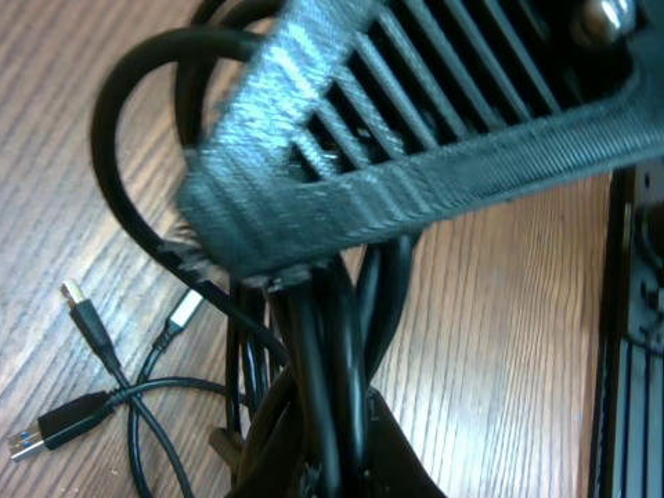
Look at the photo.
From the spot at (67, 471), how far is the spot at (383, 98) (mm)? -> 236 mm
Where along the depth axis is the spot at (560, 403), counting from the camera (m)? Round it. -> 0.33 m
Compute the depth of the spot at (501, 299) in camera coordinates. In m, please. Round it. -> 0.33 m
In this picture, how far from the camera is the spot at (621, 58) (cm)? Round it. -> 6 cm
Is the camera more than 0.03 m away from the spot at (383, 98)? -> Yes
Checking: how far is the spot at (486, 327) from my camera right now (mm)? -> 322 mm
